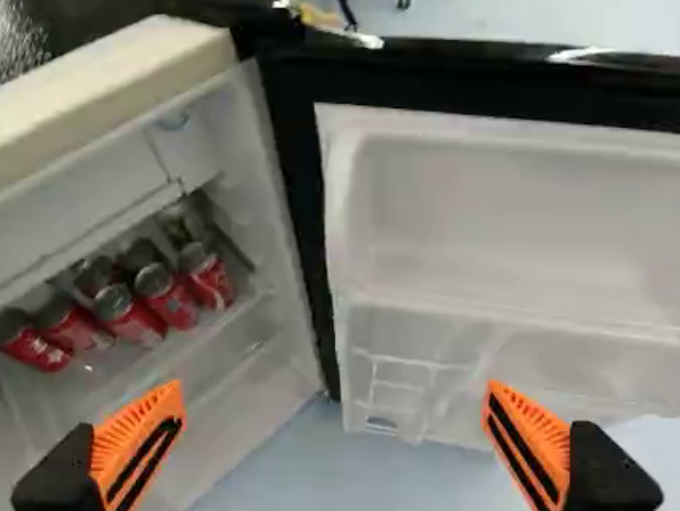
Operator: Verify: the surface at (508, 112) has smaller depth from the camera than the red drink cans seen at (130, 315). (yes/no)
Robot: Yes.
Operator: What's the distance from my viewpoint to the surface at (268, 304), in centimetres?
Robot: Somewhere near 64.5 cm.
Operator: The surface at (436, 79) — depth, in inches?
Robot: The surface at (436, 79) sits about 9.0 in away.
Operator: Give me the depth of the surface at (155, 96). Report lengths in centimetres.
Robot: It's 22.5 cm away.
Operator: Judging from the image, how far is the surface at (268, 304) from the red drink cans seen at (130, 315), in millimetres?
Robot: Around 224 mm, point to point.
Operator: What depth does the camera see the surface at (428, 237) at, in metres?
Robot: I'd estimate 0.335 m.
